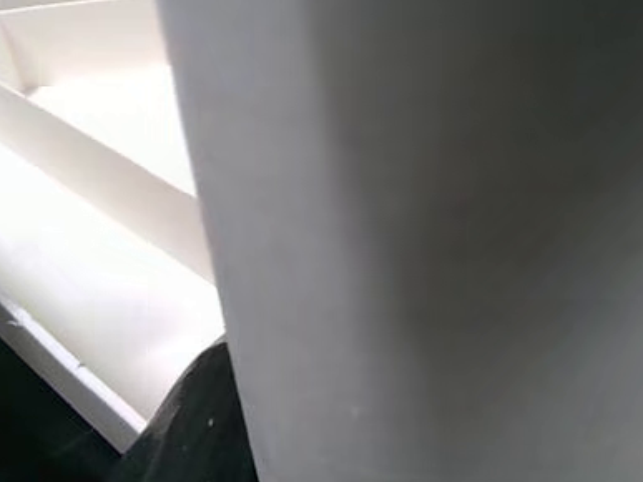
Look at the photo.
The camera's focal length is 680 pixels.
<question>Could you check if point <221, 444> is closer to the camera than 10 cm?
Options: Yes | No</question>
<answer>Yes</answer>
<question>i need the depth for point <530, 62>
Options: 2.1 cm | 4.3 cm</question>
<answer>4.3 cm</answer>
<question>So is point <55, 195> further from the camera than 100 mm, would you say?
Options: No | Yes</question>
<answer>Yes</answer>
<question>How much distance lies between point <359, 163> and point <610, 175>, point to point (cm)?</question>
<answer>1.8 cm</answer>
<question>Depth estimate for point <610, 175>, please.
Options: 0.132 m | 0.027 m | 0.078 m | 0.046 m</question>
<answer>0.046 m</answer>
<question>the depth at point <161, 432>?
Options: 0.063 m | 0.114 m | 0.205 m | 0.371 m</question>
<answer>0.063 m</answer>
